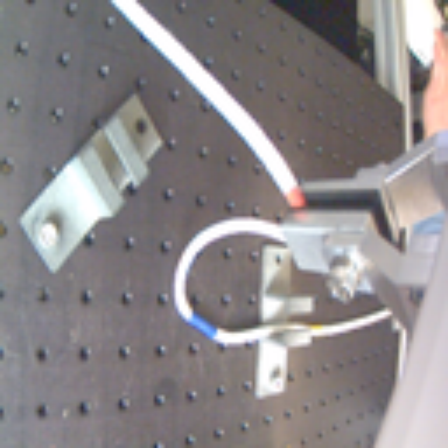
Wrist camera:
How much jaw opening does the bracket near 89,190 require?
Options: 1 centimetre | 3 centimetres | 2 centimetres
3 centimetres
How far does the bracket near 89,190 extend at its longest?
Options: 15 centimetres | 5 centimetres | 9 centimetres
9 centimetres
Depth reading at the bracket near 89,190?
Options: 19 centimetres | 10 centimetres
19 centimetres
